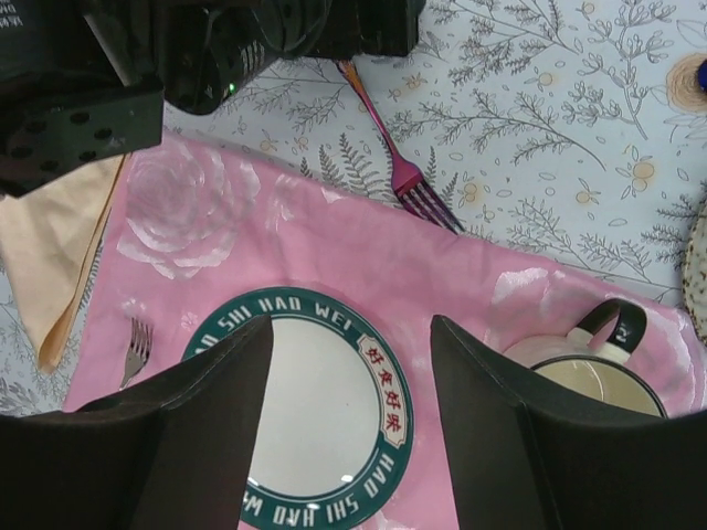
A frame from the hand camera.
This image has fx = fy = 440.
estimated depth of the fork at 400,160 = 330 millimetres
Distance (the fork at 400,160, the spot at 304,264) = 109 millimetres
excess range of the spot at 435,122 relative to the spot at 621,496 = 282 millimetres
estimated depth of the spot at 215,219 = 361 millimetres
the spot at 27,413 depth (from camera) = 432 millimetres
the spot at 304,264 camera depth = 344 millimetres
